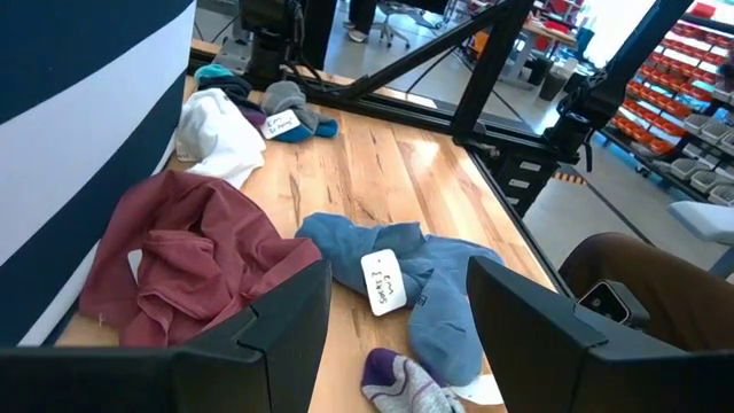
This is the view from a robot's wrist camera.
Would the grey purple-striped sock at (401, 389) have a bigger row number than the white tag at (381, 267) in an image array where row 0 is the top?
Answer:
Yes
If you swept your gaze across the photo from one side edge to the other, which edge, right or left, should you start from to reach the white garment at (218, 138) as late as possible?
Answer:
Right
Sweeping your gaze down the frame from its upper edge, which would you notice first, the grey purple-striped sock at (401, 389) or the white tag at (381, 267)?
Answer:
The white tag
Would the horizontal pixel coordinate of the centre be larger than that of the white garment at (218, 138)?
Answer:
Yes
